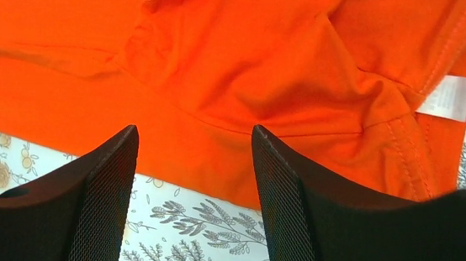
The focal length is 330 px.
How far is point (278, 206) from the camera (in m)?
0.10
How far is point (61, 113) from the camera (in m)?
0.31
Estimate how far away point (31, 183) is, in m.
0.08
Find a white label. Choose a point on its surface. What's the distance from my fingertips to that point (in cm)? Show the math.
Where the fingertips would meet: pixel (194, 132), depth ≈ 14.9 cm
White label: pixel (446, 102), depth ≈ 20.0 cm
Forward = object depth − fingertip depth = 20.0 − 14.9 = 5.1 cm
Right of the fingertips ≈ 15.4 cm
Down from the fingertips ≈ -1.1 cm
Distance = √(forward² + right² + down²) = √(5.1² + 15.4² + (-1.1)²) = 16.3 cm
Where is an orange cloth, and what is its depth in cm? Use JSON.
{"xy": [66, 39], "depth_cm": 30.6}
